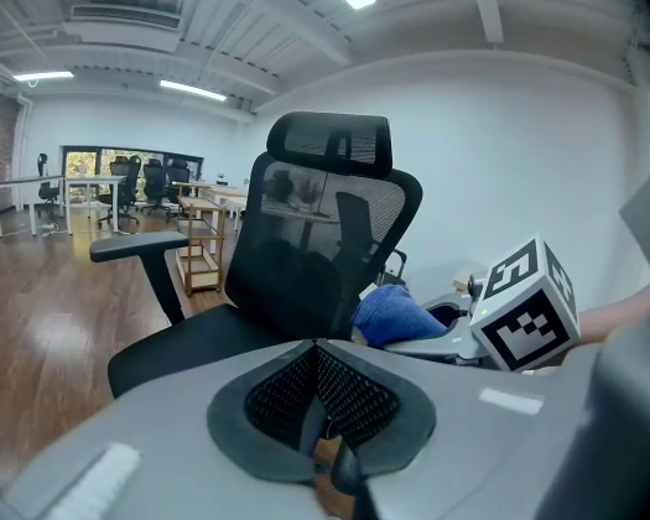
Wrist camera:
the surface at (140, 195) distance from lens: 284.9 centimeters
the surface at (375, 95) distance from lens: 161.8 centimeters
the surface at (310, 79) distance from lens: 211.7 centimeters
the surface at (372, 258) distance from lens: 46.3 centimeters
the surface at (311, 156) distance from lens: 49.0 centimeters
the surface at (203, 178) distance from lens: 391.1 centimeters
